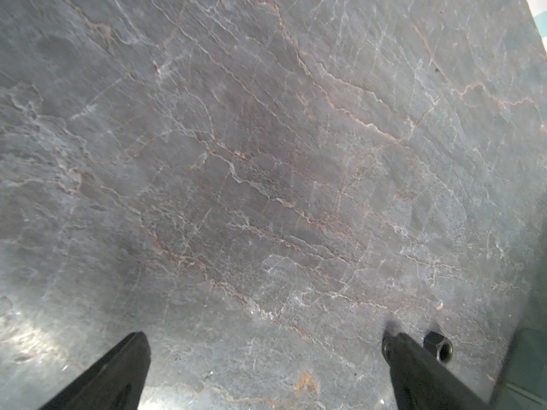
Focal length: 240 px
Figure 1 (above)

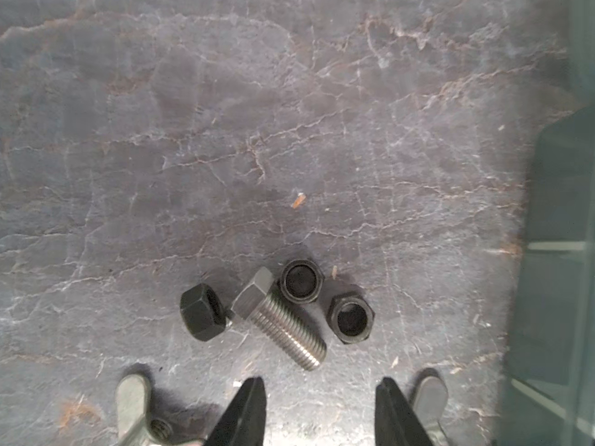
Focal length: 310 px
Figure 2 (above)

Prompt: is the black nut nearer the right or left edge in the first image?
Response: right

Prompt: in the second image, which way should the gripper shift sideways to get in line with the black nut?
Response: left

